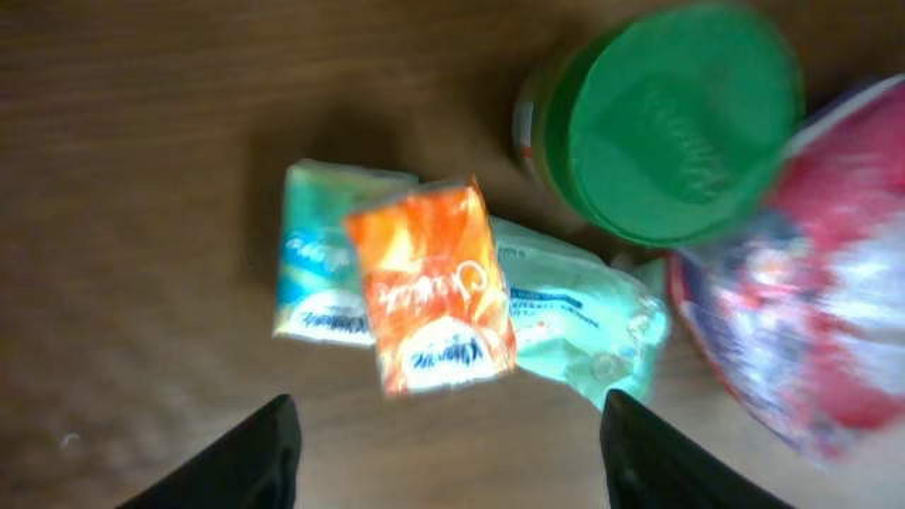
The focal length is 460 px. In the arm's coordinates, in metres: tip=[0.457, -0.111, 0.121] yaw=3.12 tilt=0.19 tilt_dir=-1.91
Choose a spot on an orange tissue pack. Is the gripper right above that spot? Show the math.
Orange tissue pack: pixel (422, 238)
Going straight down, the gripper lands at: (439, 287)
Offset right in the picture ≈ -0.005 m
Offset up in the picture ≈ 0.019 m
Picture right, in the arm's axes = (cos(yaw), sin(yaw)) = (cos(3.12), sin(3.12)) = (-1.000, 0.022)
Picture up, in the arm's axes = (-sin(yaw), cos(yaw)) = (-0.022, -1.000)
Move = offset right × picture right + offset up × picture up = -0.005 × (-1.000, 0.022) + 0.019 × (-0.022, -1.000) = (0.005, -0.019) m
Goal = tip + move = (0.457, -0.111) + (0.005, -0.019) = (0.462, -0.130) m
Length of the move = √(0.005² + (-0.019)²) = 0.01965 m
Lined up (within 0.02 m)? 0.01965 < 0.02, so yes
